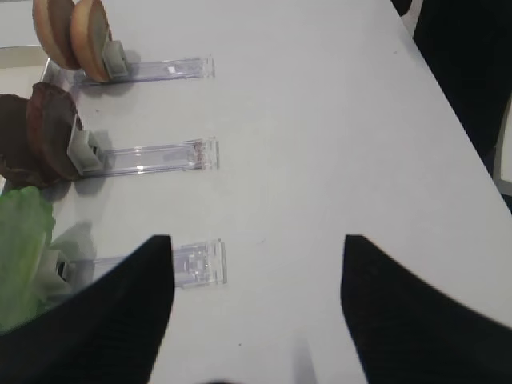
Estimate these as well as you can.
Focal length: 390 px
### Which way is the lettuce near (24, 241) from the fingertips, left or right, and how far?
Roughly 17.2 centimetres to the left for the lettuce near (24, 241).

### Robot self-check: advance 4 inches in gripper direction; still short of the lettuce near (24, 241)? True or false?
true

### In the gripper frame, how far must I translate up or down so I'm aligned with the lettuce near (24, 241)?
In the end effector's frame, the vertical correction needed to align with the lettuce near (24, 241) is 8.2 centimetres down.

